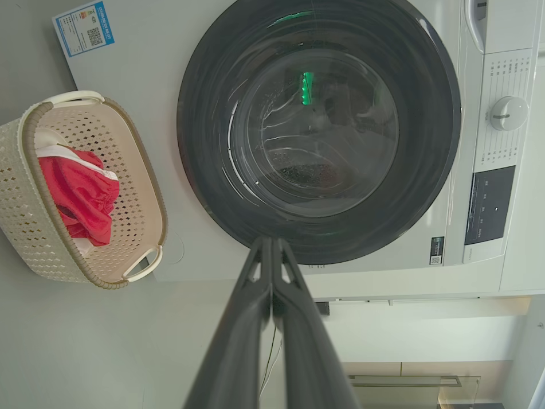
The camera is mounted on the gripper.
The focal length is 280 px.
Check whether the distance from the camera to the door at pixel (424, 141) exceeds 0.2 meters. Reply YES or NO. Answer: YES.
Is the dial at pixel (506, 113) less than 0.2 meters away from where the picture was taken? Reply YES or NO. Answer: NO.
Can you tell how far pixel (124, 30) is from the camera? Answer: 0.466 meters.
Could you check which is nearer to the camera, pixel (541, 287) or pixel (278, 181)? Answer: Pixel (278, 181).
